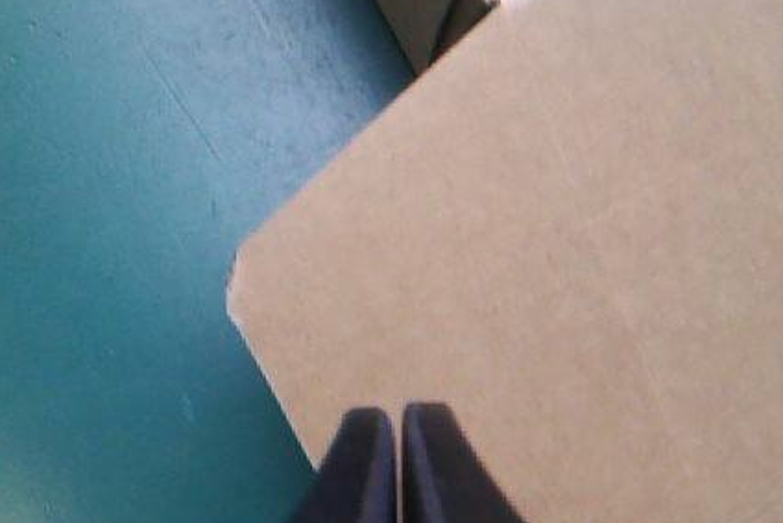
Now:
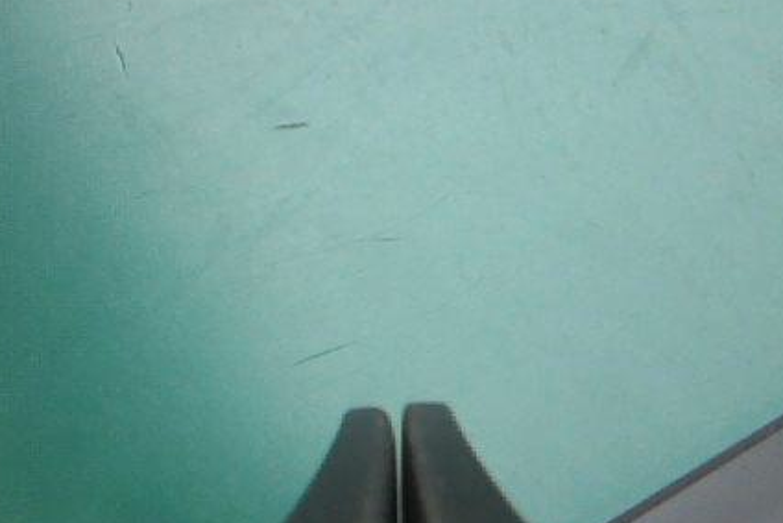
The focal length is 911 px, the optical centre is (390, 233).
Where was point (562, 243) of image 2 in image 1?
out of view
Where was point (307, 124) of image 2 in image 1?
hidden
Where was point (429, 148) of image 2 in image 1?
hidden
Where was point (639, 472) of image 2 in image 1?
out of view
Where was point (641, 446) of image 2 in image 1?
out of view
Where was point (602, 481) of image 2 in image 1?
out of view
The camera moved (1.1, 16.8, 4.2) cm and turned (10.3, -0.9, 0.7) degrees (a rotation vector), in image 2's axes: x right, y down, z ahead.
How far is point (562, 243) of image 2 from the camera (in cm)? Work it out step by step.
In image 1: out of view, so can't triangulate
Depth ~ 24.3 cm
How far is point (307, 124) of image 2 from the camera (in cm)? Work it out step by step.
In image 1: hidden, so can't triangulate
Depth ~ 25.0 cm
